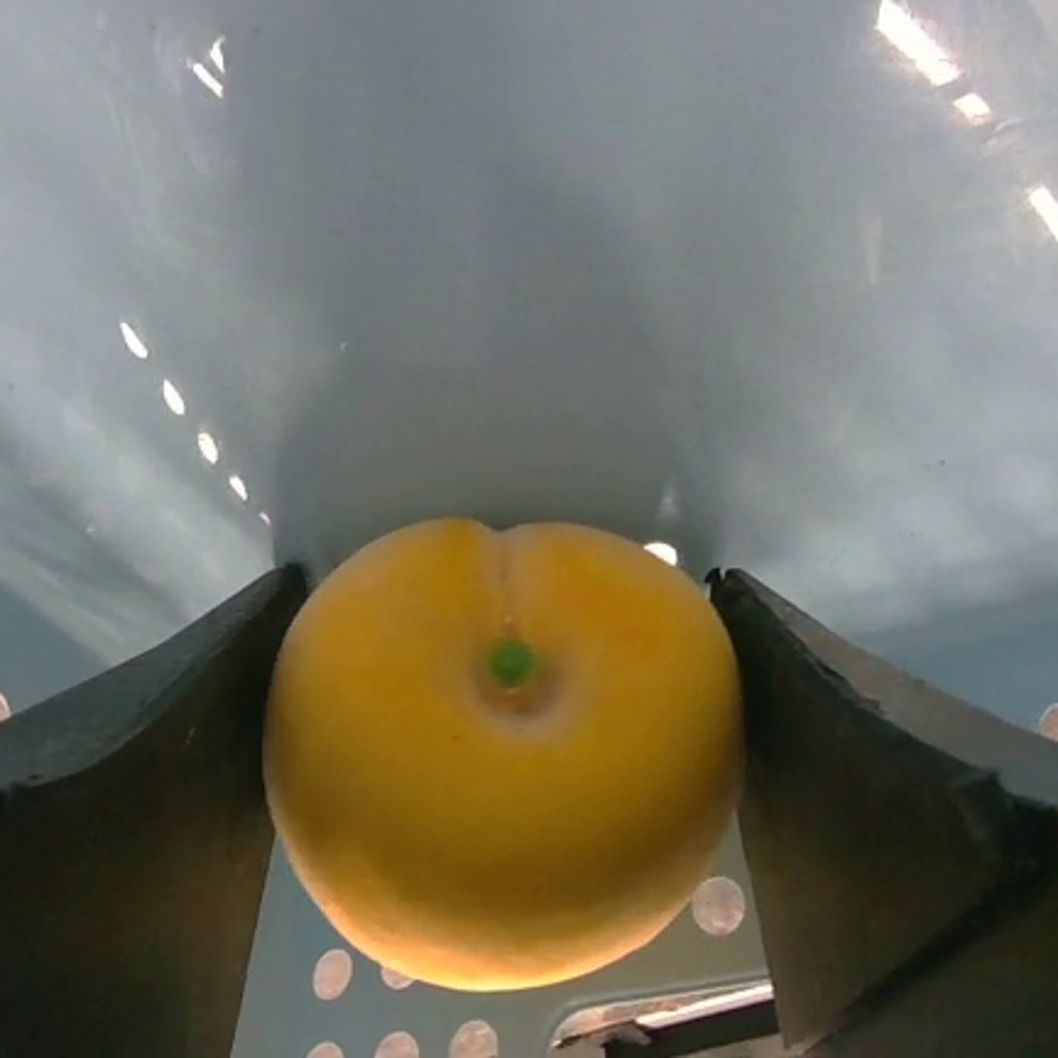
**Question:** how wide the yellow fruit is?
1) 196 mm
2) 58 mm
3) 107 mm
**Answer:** 2

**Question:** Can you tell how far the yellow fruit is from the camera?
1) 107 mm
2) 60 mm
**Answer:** 1

